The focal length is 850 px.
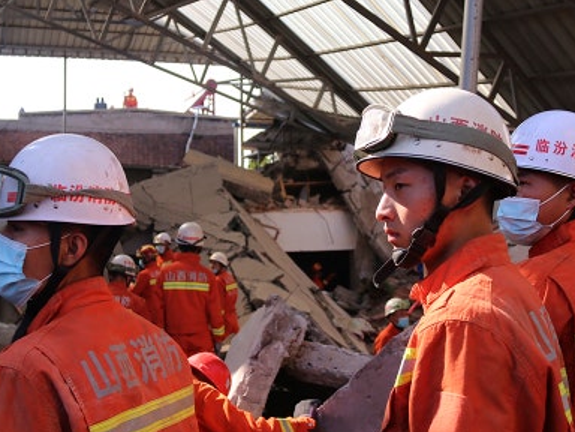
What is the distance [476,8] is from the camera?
5683 mm

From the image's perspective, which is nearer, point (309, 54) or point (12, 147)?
point (309, 54)

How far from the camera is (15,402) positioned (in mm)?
1855

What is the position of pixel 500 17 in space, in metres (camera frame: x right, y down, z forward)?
(2.98, -2.77, 11.99)

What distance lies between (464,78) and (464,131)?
3.53 meters

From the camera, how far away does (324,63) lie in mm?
16416

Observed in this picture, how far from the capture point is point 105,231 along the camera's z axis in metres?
2.32

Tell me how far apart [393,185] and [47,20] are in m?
15.0

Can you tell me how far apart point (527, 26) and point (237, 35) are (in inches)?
270

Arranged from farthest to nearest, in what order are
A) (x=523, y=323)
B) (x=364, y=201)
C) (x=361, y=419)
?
(x=364, y=201), (x=361, y=419), (x=523, y=323)

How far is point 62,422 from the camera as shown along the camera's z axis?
6.26ft

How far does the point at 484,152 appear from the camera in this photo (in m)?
2.09

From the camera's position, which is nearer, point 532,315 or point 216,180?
point 532,315

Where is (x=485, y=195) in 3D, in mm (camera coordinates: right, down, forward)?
(491, -50, 2120)

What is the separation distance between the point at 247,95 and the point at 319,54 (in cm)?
376

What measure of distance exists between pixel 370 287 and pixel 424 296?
52.2 feet

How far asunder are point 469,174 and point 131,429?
103 cm

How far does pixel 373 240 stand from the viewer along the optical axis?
18.3 metres

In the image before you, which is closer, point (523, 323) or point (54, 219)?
point (523, 323)

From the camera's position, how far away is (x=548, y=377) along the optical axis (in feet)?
6.04

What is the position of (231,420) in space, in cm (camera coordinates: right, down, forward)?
(-22, 81, 334)

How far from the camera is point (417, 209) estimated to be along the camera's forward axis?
2.08m

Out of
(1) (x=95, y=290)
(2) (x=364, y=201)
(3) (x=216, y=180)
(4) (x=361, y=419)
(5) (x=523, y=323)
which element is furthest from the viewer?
(2) (x=364, y=201)
